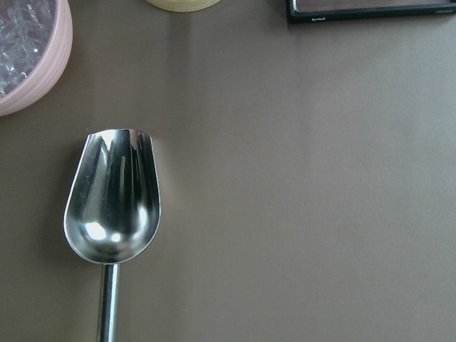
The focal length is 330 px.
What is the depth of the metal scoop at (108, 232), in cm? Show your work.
Actual span ≈ 9.1 cm
Opposite edges: (64, 220), (148, 244)
Span in the image = √((148 - 64)² + (244 - 220)²) = 87 px
Distance = focal length · actual span / span in the image = 330 · 9.1 / 87 = 34.5 cm
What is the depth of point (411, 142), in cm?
38.5
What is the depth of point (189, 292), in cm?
37.3
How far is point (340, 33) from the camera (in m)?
0.393
